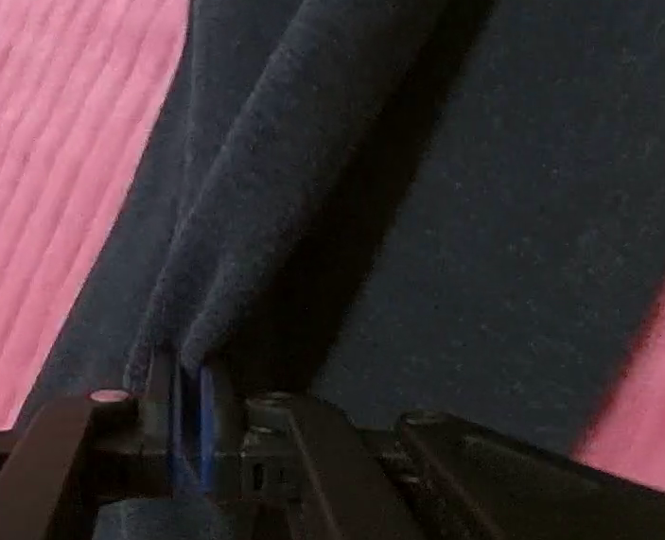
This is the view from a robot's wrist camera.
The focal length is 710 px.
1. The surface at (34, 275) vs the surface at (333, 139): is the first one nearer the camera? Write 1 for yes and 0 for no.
0
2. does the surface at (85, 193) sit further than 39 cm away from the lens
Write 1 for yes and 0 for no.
0
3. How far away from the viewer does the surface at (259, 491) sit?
The camera is separated from the surface at (259, 491) by 10 cm.
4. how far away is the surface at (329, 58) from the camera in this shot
The depth at the surface at (329, 58) is 15 cm.
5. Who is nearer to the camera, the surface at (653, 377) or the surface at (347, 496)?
Comparing the surface at (653, 377) and the surface at (347, 496), the smaller distance from the camera belongs to the surface at (347, 496).
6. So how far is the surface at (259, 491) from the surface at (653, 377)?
From the surface at (259, 491) to the surface at (653, 377) it is 9 cm.
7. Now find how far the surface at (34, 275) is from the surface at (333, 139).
The distance of the surface at (333, 139) from the surface at (34, 275) is about 16 cm.
